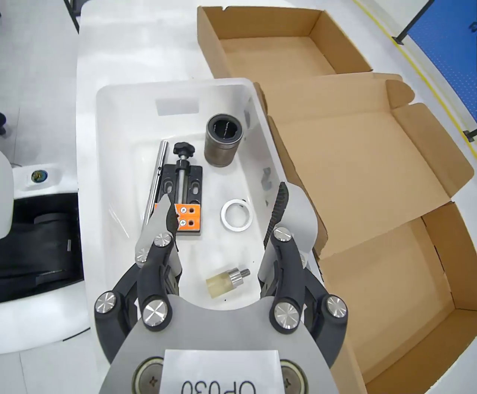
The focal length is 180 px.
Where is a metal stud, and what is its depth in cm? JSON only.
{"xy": [224, 282], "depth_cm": 23.6}
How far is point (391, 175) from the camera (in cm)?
28.1
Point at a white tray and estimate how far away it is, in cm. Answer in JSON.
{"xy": [111, 123], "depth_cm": 23.5}
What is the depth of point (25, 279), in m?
0.502
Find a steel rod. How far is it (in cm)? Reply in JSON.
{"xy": [155, 178], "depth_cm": 27.9}
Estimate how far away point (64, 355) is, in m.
0.675
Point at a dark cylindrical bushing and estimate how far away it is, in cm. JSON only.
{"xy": [222, 140], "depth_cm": 23.9}
